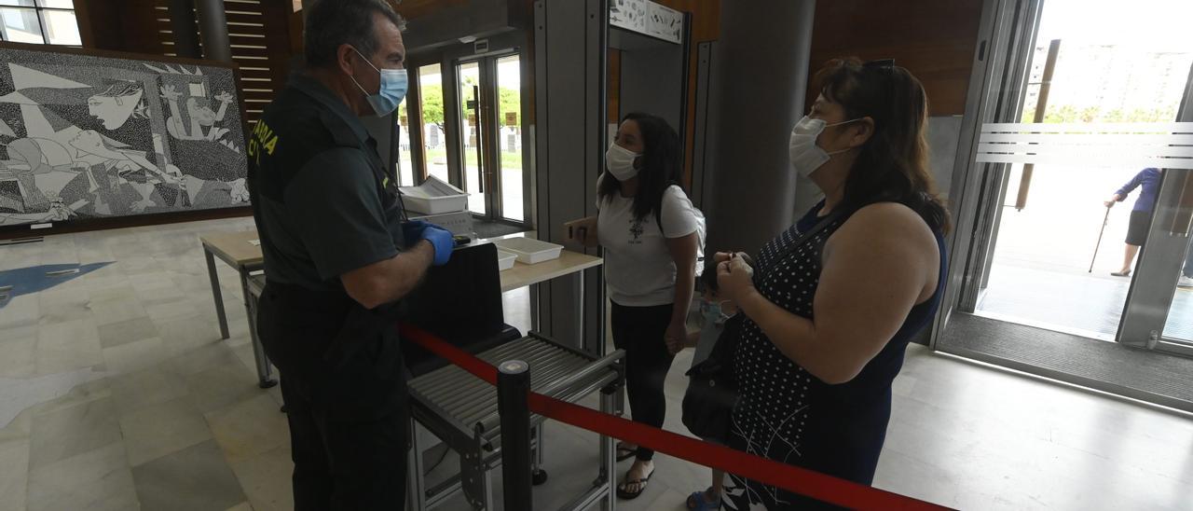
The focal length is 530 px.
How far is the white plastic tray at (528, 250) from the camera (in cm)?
261.1
